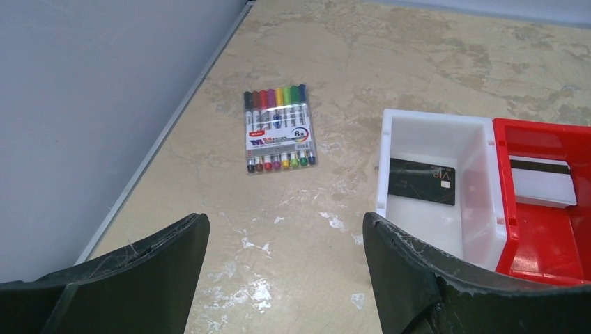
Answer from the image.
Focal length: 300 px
Input: Suppose the black card at (421, 181) gets bumped rightward in the photo. Does that move it toward the centre?
a. no b. yes
Output: a.
Input: Want the black card at (421, 181) closer to the image centre? Push it from which side, right or left?
a. left b. right
Output: b.
